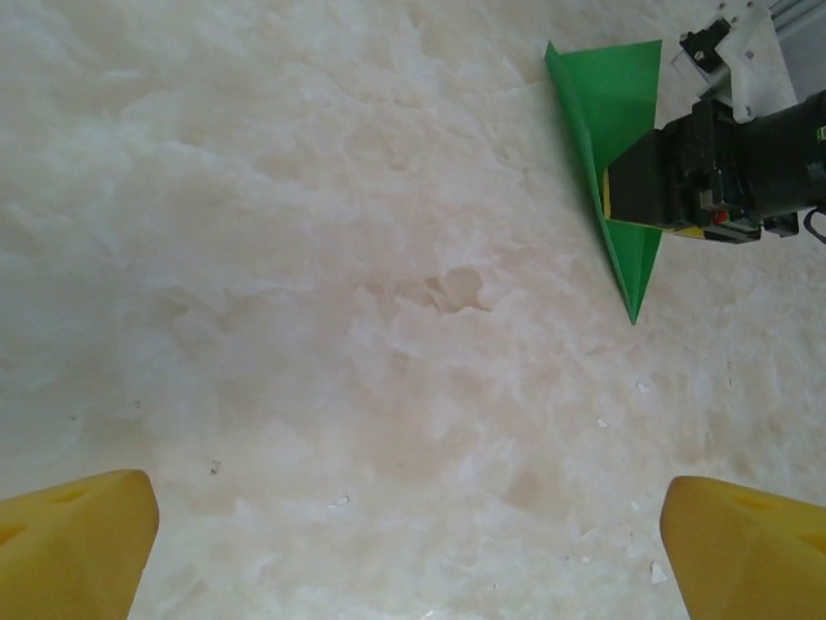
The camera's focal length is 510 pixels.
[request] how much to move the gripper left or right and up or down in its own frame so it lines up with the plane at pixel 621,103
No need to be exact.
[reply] Right: 15 cm / up: 5 cm.
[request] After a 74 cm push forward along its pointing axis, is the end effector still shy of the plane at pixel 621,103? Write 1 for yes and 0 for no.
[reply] 0
